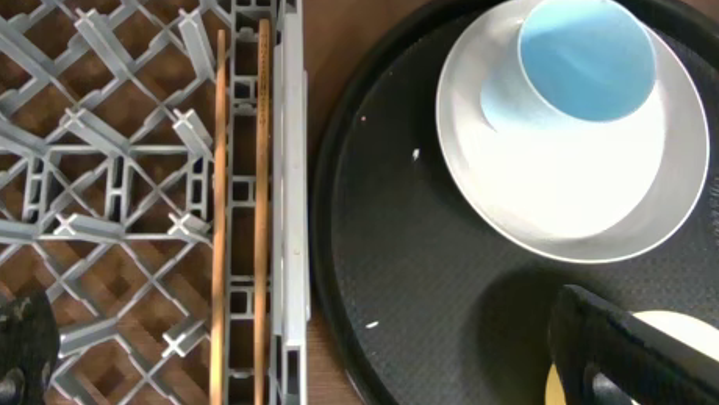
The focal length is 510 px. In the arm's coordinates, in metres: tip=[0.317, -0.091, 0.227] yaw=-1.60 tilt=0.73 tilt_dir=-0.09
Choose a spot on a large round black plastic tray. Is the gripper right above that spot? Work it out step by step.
Large round black plastic tray: pixel (436, 293)
Where the gripper would land: (288, 294)
Gap right in the picture ≈ 0.097 m
Gap up in the picture ≈ -0.001 m
Picture right, in the arm's axes = (cos(yaw), sin(yaw)) = (cos(-1.60), sin(-1.60)) = (-0.029, -1.000)
Picture up, in the arm's axes = (-sin(yaw), cos(yaw)) = (1.000, -0.029)
Move = gap right × picture right + gap up × picture up = 0.097 × (-0.029, -1.000) + (-0.001) × (1.000, -0.029) = (-0.004, -0.097) m
Target = tip + move = (0.317, -0.091) + (-0.004, -0.097) = (0.313, -0.188) m
Length of the move = √((-0.004)² + (-0.097)²) = 0.097 m
Lined up (within 0.02 m)? 0.097 ≥ 0.02, so no
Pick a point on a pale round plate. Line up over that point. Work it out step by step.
Pale round plate: pixel (585, 196)
Where the gripper would land: (288, 294)
Gap right in the picture ≈ 0.203 m
Gap up in the picture ≈ 0.063 m
Picture right, in the arm's axes = (cos(yaw), sin(yaw)) = (cos(-1.60), sin(-1.60)) = (-0.029, -1.000)
Picture up, in the arm's axes = (-sin(yaw), cos(yaw)) = (1.000, -0.029)
Move = gap right × picture right + gap up × picture up = 0.203 × (-0.029, -1.000) + 0.063 × (1.000, -0.029) = (0.057, -0.205) m
Target = tip + move = (0.317, -0.091) + (0.057, -0.205) = (0.374, -0.296) m
Length of the move = √(0.057² + (-0.205)²) = 0.213 m
Lined up to begin with (within 0.02 m)? 0.213 ≥ 0.02, so no
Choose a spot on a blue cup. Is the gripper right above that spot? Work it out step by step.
Blue cup: pixel (572, 80)
Where the gripper would land: (288, 294)
Gap right in the picture ≈ 0.164 m
Gap up in the picture ≈ 0.120 m
Picture right, in the arm's axes = (cos(yaw), sin(yaw)) = (cos(-1.60), sin(-1.60)) = (-0.029, -1.000)
Picture up, in the arm's axes = (-sin(yaw), cos(yaw)) = (1.000, -0.029)
Move = gap right × picture right + gap up × picture up = 0.164 × (-0.029, -1.000) + 0.120 × (1.000, -0.029) = (0.115, -0.167) m
Target = tip + move = (0.317, -0.091) + (0.115, -0.167) = (0.432, -0.258) m
Length of the move = √(0.115² + (-0.167)²) = 0.203 m
Lined up (within 0.02 m)? 0.203 ≥ 0.02, so no
